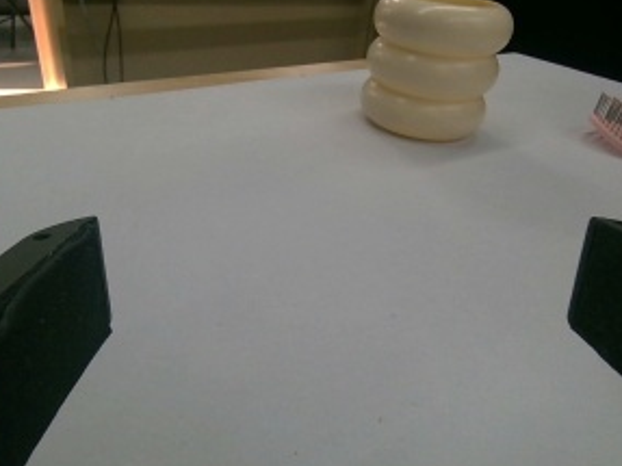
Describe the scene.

Two dark gripper fingers frame a mostly empty white tabletop. Near the far edge stands a glossy cream-colored object with stacked rounded rings, and something pink with dark bristles is partly visible at the right. The background is dim, with a bright strip at the upper left.

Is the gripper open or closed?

It is open.

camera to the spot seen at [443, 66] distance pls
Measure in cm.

34.3 cm.

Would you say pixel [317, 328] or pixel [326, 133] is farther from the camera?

Pixel [326, 133].

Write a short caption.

A gripper faces a white table with a cream ringed object near its far edge.

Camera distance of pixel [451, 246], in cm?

26.0 cm.

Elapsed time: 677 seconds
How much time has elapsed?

The elapsed time is 677 seconds.

